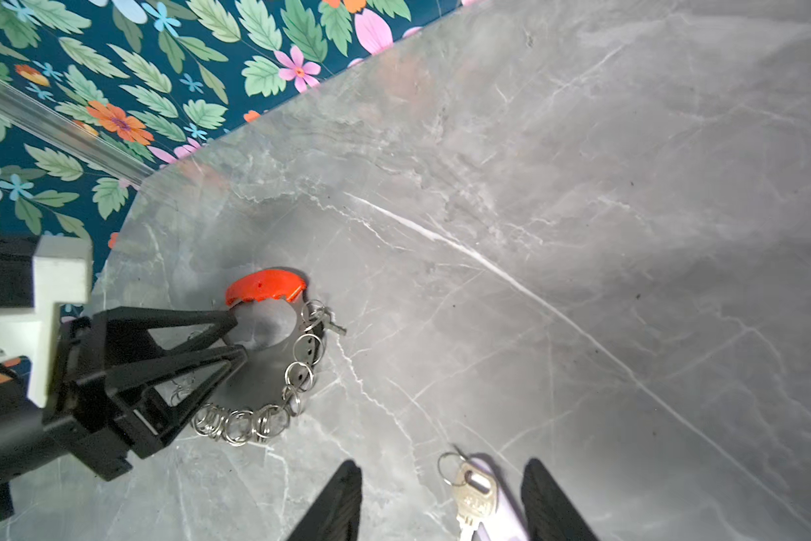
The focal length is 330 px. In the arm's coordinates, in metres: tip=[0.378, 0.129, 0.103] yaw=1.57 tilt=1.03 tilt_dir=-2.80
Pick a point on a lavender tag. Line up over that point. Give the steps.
Lavender tag: at (504, 529)
Spot straight below the gripper: (523, 470)
Offset right in the picture ≈ -0.011 m
Offset up in the picture ≈ -0.023 m
Picture right, in the arm's axes = (cos(yaw), sin(yaw)) = (cos(1.57), sin(1.57)) = (0.001, 1.000)
Picture up, in the arm's axes = (-sin(yaw), cos(yaw)) = (-1.000, 0.001)
Move = offset right × picture right + offset up × picture up = -0.011 × (0.001, 1.000) + (-0.023) × (-1.000, 0.001) = (0.023, -0.011) m
New position = tip + move = (0.378, 0.129) + (0.023, -0.011) = (0.401, 0.118) m
Length of the move = √(0.023² + (-0.011)²) = 0.025 m
Lined up before moving (within 0.02 m)? 0.025 ≥ 0.02, so no
